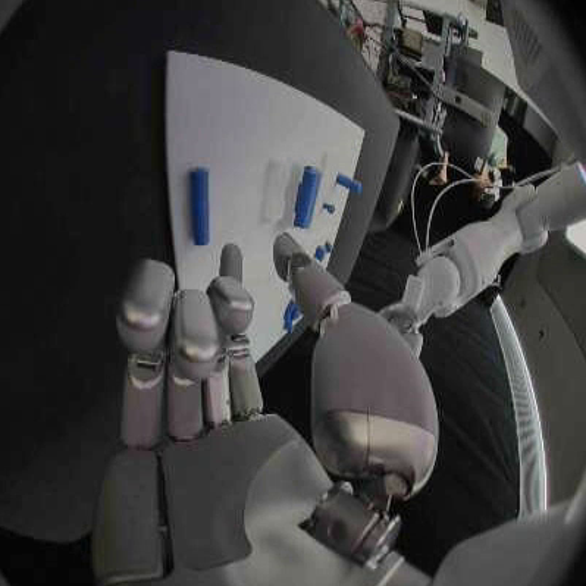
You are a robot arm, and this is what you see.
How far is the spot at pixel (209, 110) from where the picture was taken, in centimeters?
Roughly 12 cm from the viewpoint.

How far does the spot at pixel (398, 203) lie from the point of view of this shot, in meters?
1.43 m or so.

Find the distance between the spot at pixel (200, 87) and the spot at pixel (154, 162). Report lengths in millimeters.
That's roughly 54 mm.

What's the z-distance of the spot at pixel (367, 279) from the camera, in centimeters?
Close to 173 cm.

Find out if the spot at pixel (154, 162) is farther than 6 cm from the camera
yes

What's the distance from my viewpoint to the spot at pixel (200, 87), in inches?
Depth: 4 in.

